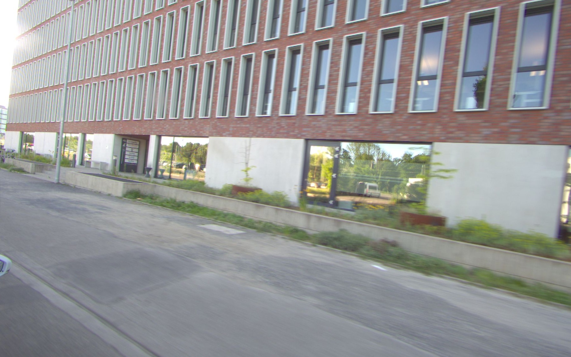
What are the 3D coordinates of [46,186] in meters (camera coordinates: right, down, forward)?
(-10.76, 0.03, 13.13)

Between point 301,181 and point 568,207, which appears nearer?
point 568,207

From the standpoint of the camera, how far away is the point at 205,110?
52.9 ft

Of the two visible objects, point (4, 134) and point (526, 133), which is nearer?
point (526, 133)

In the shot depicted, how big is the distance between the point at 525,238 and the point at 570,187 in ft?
8.30

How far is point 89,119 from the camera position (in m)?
23.4

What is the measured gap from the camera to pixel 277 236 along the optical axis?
7885mm

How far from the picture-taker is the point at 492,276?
596 cm

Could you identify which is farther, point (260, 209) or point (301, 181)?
point (301, 181)

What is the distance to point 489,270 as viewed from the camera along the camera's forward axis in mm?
6065

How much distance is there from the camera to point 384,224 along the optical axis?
7810mm

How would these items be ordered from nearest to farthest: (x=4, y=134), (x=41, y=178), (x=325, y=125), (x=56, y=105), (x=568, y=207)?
(x=568, y=207) < (x=325, y=125) < (x=41, y=178) < (x=56, y=105) < (x=4, y=134)

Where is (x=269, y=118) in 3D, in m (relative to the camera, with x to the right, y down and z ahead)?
(-0.80, -2.97, 13.31)

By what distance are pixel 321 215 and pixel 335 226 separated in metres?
0.95

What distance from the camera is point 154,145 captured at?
60.0ft

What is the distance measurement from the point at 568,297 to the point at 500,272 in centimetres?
102

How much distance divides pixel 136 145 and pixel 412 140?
66.5 ft

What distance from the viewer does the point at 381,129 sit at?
410 inches

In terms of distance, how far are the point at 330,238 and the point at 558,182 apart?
6.27 meters

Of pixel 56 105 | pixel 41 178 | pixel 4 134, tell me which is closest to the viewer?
pixel 41 178

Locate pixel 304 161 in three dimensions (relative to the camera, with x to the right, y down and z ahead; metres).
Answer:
(0.73, -1.00, 12.38)

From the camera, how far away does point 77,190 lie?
520 inches

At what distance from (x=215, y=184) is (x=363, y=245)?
9892 mm
